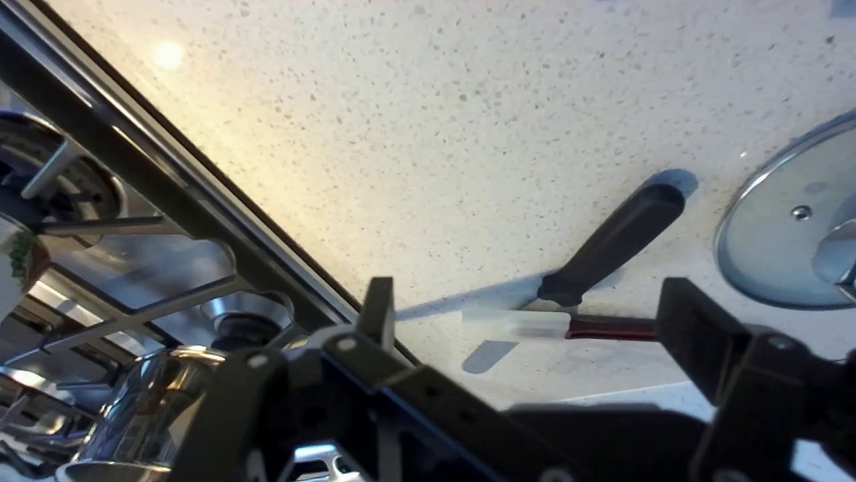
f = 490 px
Q1. For a two-finger grasp, how wide is the black handle seen at (649, 211)? A rough figure will do. Tell me briefly.
A1. 0.03 m, roughly.

Q2. Checking: how far is the black handle seen at (649, 211) from my camera right now? A rough figure will do. Answer in a sentence.
A2. It's about 0.30 m away.

